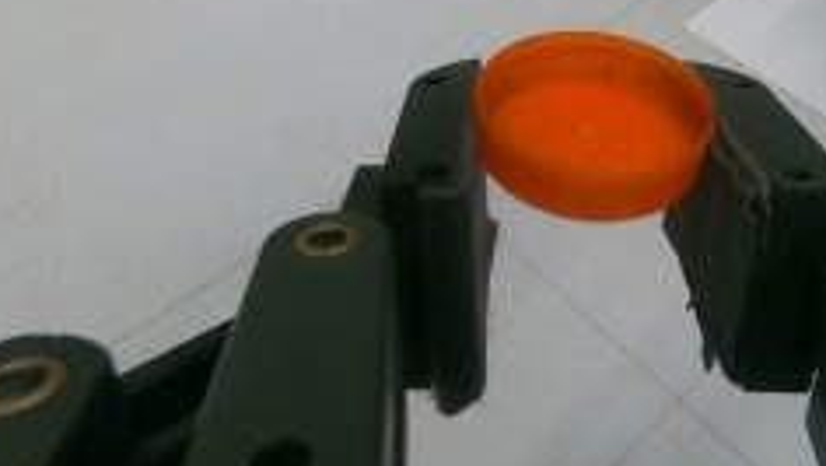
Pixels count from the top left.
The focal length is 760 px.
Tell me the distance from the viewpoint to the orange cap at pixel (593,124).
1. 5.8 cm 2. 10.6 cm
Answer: 2.
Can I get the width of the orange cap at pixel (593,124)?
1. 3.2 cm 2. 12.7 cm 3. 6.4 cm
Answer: 1.
